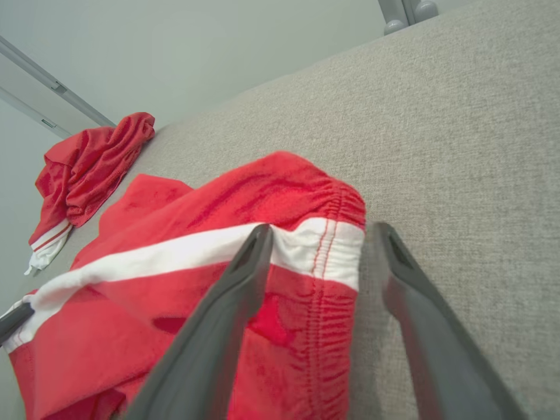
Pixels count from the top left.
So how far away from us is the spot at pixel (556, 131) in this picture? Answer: ~4 in.
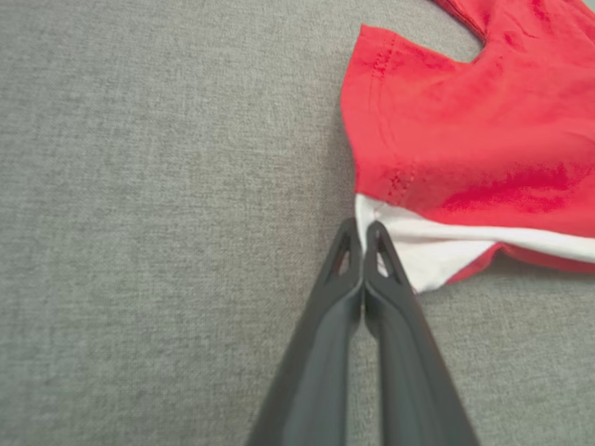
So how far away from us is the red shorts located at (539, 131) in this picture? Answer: ~6 in.
